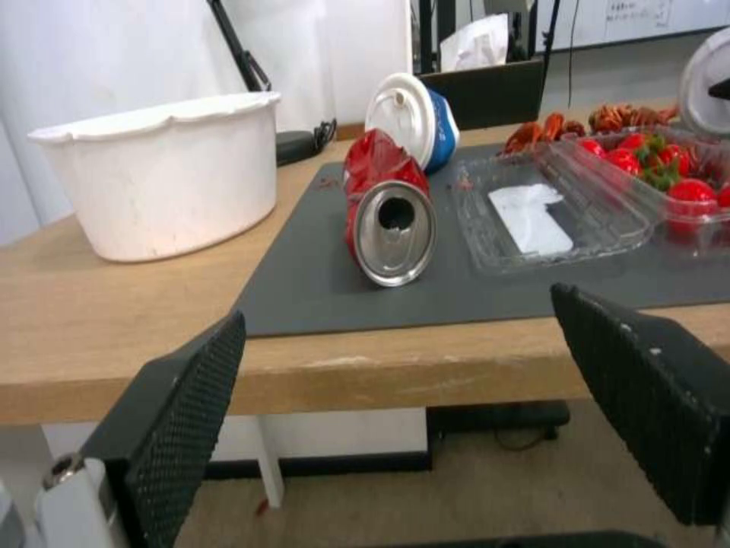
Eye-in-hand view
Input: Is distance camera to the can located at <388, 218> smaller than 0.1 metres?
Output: No.
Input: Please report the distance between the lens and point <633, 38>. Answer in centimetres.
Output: Around 222.4 centimetres.
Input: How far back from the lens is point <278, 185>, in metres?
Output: Around 0.523 metres.
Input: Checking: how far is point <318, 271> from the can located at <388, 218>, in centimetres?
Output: Around 7.3 centimetres.
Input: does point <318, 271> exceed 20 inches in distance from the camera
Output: No.
